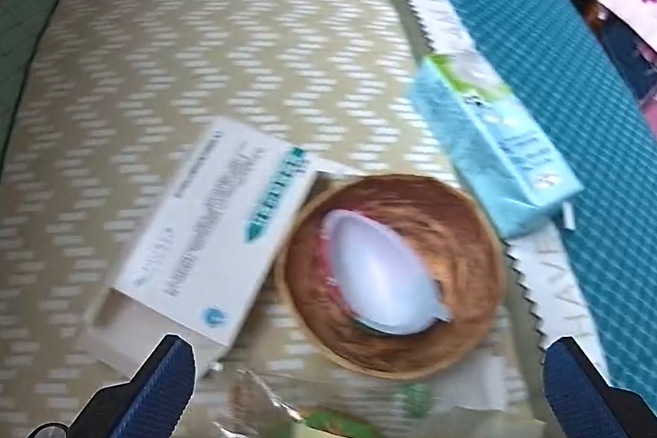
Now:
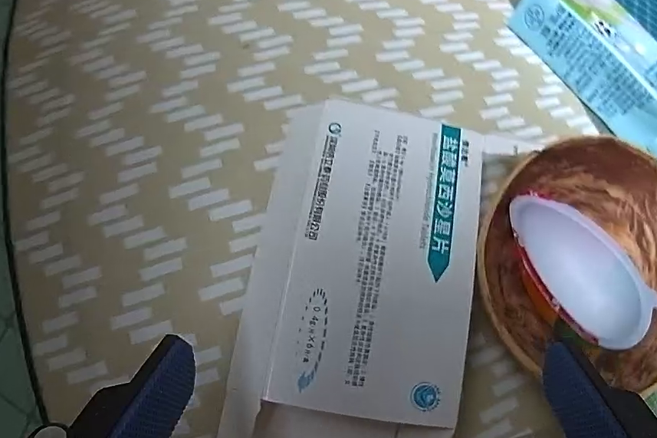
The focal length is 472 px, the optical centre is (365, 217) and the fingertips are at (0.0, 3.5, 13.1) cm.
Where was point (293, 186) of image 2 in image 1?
[188, 172]
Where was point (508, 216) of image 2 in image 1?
[326, 220]
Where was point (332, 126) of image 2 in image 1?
[217, 132]
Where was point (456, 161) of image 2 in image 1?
[293, 171]
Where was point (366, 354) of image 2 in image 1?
[184, 276]
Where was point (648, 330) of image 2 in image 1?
[430, 336]
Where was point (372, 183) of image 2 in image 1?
[228, 173]
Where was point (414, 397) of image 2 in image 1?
[206, 315]
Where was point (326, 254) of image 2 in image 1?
[182, 208]
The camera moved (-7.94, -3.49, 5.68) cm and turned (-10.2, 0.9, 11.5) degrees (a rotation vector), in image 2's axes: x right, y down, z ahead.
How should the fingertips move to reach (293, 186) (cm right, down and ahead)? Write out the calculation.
Same point in image 1: (188, 172)
Lens distortion: too large to triangulate
Depth ≈ 17.8 cm
Right of the camera = (x - centre x) · depth / focal length = (293 - 365) · 17.8 / 472 = -2.7 cm
Down from the camera = (y - centre y) · depth / focal length = (186 - 217) · 17.8 / 472 = -1.2 cm
Offset = (right, down, depth) - fingertips = (-2.7, -1.2, 17.8) - (0.0, 3.5, 13.1) = (-2.7, -4.7, 4.7) cm
Would the fingertips close on that exact spot? no
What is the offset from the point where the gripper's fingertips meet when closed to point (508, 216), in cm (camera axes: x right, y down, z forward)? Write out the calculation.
Same point in image 1: (326, 220)
Lens distortion: small
Corrected for the turn = (326, 220) rotated by (10.2, -0.9, -11.5) degrees = (311, 144)
Disparity in x = 311 - 508 = -197 px
Pixels from centre = 311 - 365 = -54 px
Depth = (focal length · move right - pixels from centre · move ahead) / disparity = (472 · (-7.94) - (-54) · 5.68) / (-197) = (-3747.68 - (-306.72)) / (-197) = -3440.96 / (-197) = 17.5 cm
Right of the camera ≈ 5.5 cm
Down from the camera ≈ 0.0 cm
Offset = (right, down, depth) - fingertips = (5.5, 0.0, 17.5) - (0.0, 3.5, 13.1) = (5.5, -3.5, 4.4) cm
Would the fingertips close on that exact spot? no
